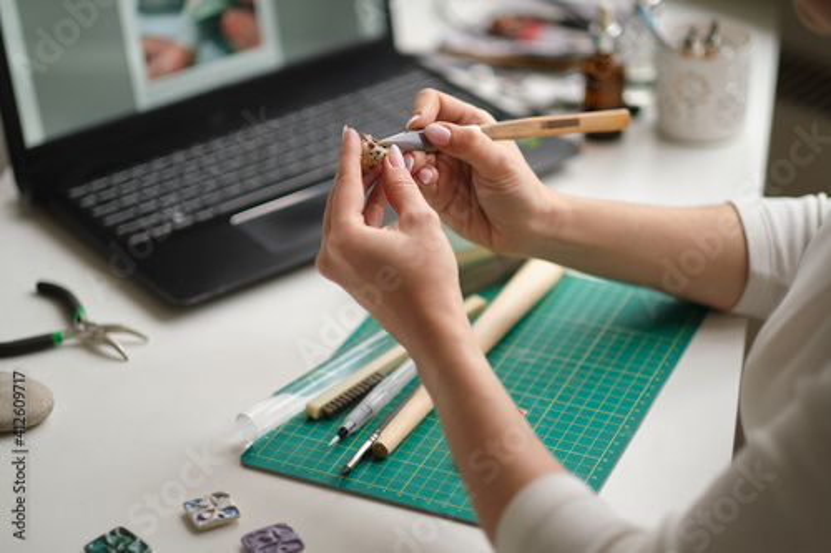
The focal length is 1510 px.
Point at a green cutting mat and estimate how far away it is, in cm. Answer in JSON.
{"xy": [545, 379], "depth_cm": 104.8}
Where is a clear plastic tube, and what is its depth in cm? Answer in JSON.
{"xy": [308, 387], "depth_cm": 104.0}
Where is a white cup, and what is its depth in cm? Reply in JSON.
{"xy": [703, 83], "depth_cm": 129.7}
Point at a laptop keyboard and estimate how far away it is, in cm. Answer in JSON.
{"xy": [245, 161], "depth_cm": 125.9}
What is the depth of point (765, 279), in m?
1.09
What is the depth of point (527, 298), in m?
1.11
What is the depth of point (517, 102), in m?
1.42
